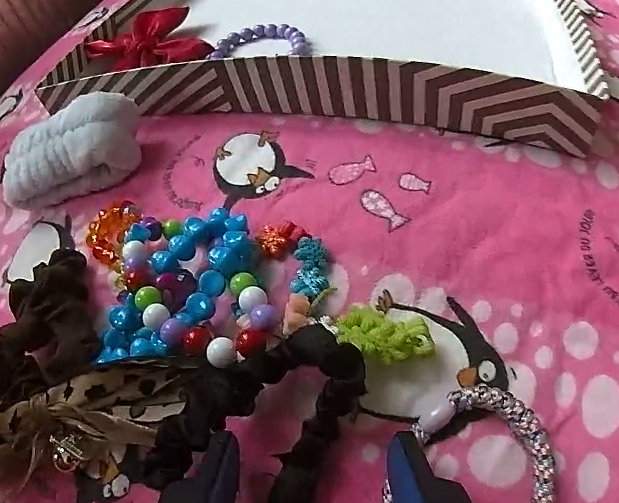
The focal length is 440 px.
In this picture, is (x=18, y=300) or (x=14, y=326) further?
(x=18, y=300)

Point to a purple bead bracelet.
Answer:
(263, 39)

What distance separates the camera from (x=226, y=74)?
0.664ft

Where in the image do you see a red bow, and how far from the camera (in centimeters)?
(145,35), 27.6 centimeters

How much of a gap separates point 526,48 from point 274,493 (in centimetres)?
28.3

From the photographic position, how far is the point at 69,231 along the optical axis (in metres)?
0.202

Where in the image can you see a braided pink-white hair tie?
(522, 447)

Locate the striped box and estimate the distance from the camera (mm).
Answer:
(338, 87), 194 mm

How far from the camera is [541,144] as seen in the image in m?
0.182

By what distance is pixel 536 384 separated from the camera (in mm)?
125

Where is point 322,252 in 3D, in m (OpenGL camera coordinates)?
(0.005, 0.000, -0.162)

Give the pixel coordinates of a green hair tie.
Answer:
[384, 333]

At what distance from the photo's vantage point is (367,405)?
0.130m

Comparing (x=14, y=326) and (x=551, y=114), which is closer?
(x=14, y=326)

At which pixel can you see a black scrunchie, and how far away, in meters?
[302, 397], 0.135 meters

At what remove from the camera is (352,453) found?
122 mm

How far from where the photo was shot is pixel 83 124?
0.633 feet

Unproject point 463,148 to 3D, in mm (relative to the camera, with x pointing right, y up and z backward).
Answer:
(70, 49, -189)

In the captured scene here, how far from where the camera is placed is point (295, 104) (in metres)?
0.210

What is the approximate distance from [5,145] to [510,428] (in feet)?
1.231

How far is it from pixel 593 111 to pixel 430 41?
0.412 feet

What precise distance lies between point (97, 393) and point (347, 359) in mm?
84

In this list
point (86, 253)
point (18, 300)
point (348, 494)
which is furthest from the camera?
point (86, 253)
